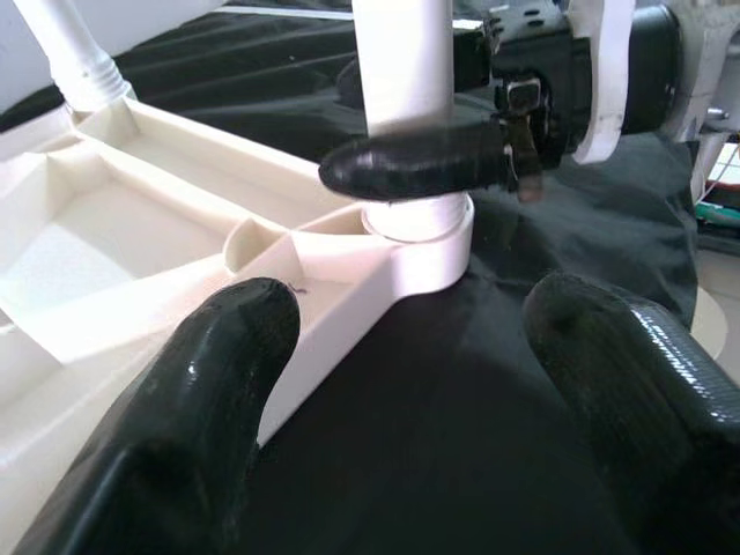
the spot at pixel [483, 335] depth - 24cm
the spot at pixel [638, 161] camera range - 32cm
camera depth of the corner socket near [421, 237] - 23cm
